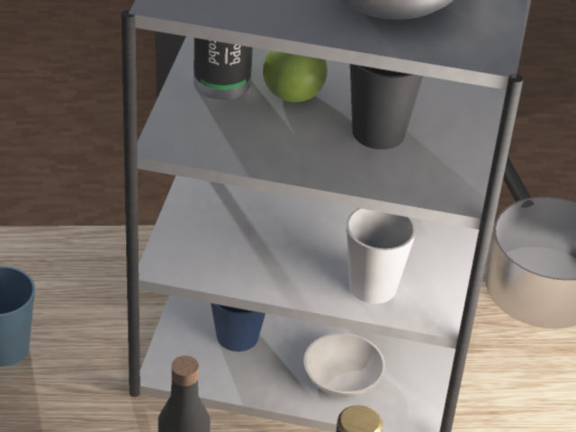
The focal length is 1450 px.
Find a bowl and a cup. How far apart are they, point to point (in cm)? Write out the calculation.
Bowl: at (344, 364), depth ≈ 189.7 cm
Cup: at (382, 105), depth ≈ 159.2 cm
Gap in the image plane ≈ 31.6 cm
Depth gap = 189.7 − 159.2 = 30.5 cm
Distance = √(gap in the image plane² + depth gap²) = √(31.6² + 30.5²) = 43.9 cm
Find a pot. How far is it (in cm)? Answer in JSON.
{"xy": [540, 251], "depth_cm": 210.8}
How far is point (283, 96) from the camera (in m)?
1.672
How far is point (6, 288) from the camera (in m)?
1.890
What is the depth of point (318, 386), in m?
1.841
